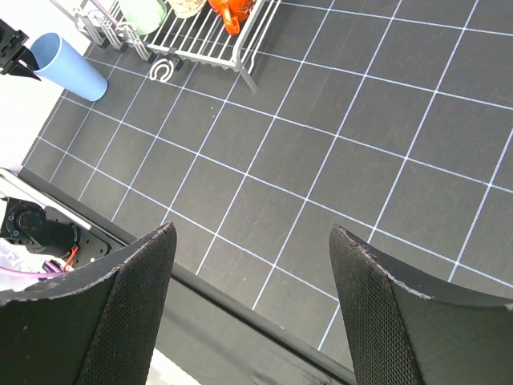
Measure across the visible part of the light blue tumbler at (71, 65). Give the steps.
Actual size ~ 7.3 cm
Endpoints: (55, 83), (81, 55)
Size in the image = sqrt((81 - 55)**2 + (83 - 55)**2) = 38 px
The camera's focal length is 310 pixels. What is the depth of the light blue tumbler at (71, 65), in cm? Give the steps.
Distance = focal length * actual size / size in the image = 310 * 7.3 / 38 = 59.6 cm
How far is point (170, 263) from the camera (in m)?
0.138
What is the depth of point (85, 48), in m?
0.746
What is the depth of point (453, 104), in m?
0.434
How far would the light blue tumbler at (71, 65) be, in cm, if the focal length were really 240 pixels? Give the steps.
Distance = focal length * actual size / size in the image = 240 * 7.3 / 38 = 46.1 cm
